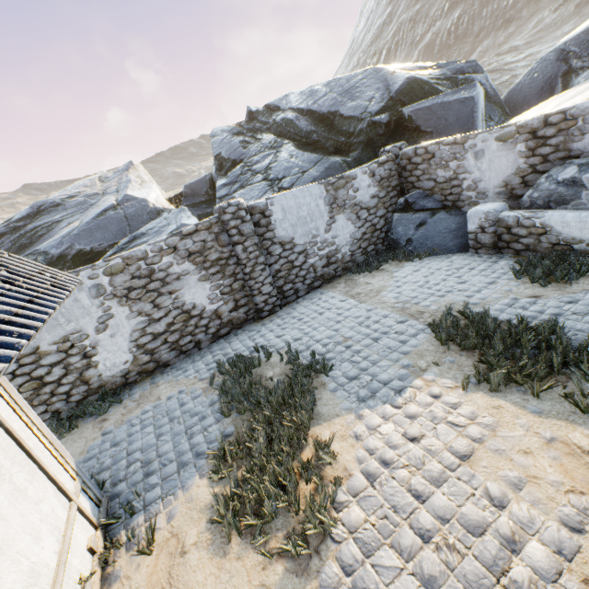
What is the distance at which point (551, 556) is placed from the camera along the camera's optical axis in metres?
2.44

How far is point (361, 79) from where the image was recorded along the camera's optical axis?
1355 centimetres

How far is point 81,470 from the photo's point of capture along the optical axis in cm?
402

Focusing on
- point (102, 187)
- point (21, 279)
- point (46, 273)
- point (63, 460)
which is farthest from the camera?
point (102, 187)

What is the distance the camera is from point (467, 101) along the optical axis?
9.88 metres

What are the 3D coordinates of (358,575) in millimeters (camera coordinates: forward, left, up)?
(2697, -586, -2575)

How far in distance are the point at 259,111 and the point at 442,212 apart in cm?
1297

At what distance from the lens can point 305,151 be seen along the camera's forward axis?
1360 cm

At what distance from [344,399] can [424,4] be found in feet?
321

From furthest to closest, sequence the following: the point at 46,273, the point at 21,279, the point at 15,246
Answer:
the point at 15,246 → the point at 46,273 → the point at 21,279

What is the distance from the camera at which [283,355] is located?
6348 millimetres

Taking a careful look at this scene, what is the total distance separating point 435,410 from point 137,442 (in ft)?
16.4

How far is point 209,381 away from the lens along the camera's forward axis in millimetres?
6312

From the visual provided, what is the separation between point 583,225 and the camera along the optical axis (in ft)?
19.7

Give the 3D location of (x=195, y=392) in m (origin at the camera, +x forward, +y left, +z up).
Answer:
(6.10, 2.05, -2.03)

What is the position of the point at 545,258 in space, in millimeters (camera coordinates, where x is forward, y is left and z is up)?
(6457, -5499, 797)

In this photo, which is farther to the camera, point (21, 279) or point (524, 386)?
point (524, 386)

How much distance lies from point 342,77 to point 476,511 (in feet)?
55.7

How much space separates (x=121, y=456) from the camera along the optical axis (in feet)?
16.5

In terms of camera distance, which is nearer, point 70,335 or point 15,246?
point 70,335

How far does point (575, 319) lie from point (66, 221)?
20196 mm

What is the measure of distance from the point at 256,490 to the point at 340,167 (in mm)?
10885

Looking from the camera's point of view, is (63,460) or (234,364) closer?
(63,460)
